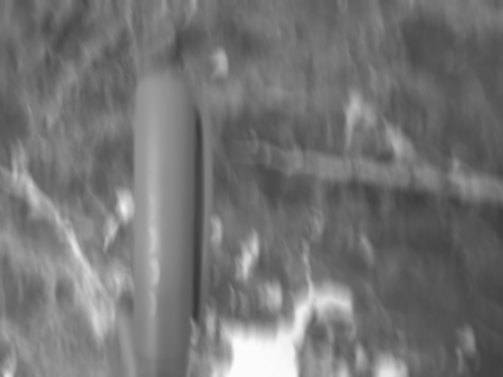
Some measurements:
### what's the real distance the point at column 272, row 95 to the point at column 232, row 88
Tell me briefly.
I'd say 2.5 centimeters.

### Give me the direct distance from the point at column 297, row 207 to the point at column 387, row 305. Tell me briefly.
Around 6.2 centimeters, point to point.

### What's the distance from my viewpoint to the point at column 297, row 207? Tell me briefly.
About 23.6 centimeters.

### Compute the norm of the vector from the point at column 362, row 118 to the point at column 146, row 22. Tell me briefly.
15.7 centimeters or so.

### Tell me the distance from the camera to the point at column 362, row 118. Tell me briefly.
Looks like 24.4 centimeters.

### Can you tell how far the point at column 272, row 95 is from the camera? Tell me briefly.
Estimated at 25.3 centimeters.

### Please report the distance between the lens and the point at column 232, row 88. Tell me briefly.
About 25.8 centimeters.

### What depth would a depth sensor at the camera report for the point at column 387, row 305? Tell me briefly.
Close to 22.0 centimeters.

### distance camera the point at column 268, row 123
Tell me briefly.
Close to 25.0 centimeters.

